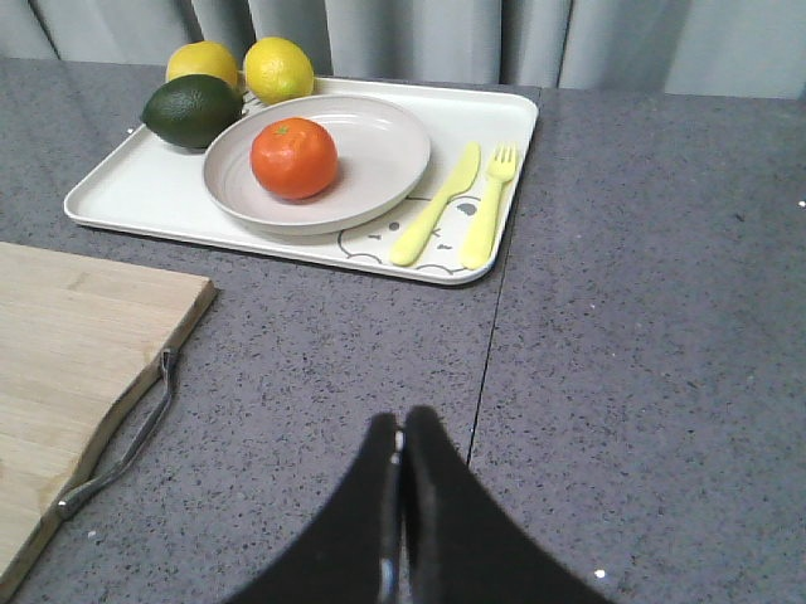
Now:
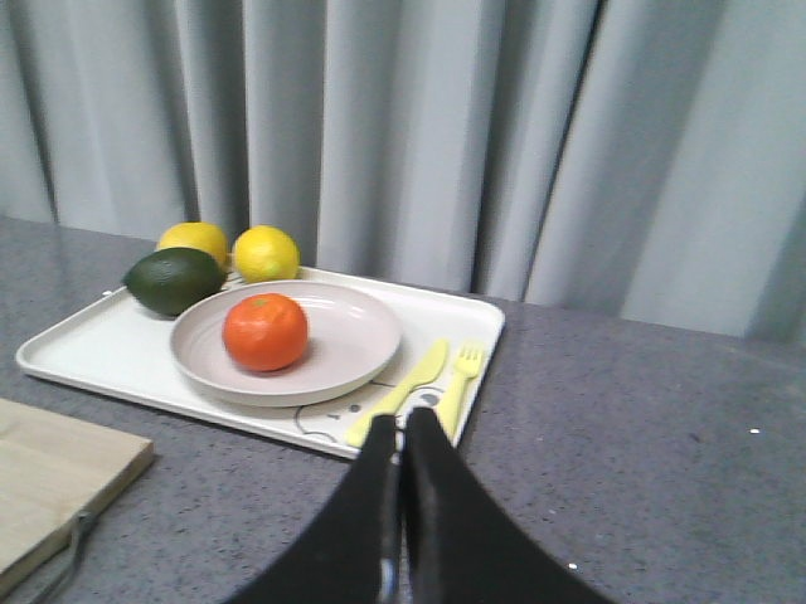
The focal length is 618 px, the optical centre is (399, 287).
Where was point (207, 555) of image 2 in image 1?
[281, 374]
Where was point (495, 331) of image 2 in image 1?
[529, 126]
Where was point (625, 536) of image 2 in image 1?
[664, 321]
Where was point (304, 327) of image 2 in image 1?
[331, 150]
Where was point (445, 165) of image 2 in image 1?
out of view
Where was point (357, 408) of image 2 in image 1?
[396, 226]
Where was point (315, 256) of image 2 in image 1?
[330, 62]
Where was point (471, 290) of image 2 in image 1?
[500, 80]
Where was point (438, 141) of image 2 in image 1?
out of view
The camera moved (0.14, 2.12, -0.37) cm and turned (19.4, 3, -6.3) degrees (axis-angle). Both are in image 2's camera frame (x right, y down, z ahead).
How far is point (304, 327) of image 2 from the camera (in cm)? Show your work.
Same point in image 1: (331, 150)
Lens distortion: small
Without the rotation = (331, 150) rotated by (-19.4, -3, 6.3) degrees = (303, 353)
Shift in y = 353 − 327 = 26 px
Pixels from centre = 353 − 287 = 66 px
Depth = (focal length × move down − pixels from centre × move ahead) ÷ shift = (618 × 2.12 − 66 × (-0.37)) ÷ 26 = (1310.16 − (-24.42)) ÷ 26 = 1334.58 ÷ 26 = 51.3 cm
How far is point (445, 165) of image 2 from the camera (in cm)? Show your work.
Same point in image 1: out of view, so can't triangulate
Estimated depth ≈ 65.0 cm
